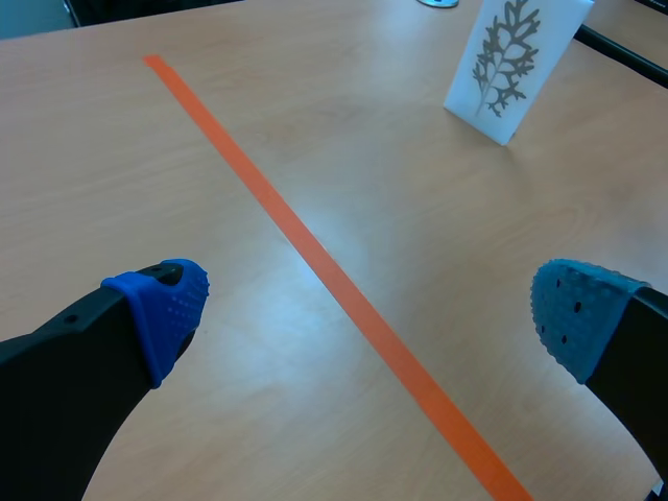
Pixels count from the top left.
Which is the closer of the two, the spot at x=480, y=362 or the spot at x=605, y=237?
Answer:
That would be the spot at x=480, y=362.
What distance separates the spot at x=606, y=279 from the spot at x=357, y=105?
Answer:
About 37.2 cm.
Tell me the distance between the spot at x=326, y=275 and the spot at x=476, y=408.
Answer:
About 13.6 cm, straight-line.
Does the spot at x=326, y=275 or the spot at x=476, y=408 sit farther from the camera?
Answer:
The spot at x=326, y=275, by depth.
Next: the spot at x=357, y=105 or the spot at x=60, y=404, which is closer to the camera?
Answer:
The spot at x=60, y=404 is closest.
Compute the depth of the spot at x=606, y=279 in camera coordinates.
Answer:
I'd say 8.6 cm.
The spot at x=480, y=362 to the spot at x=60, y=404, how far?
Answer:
The distance is about 26.1 cm.
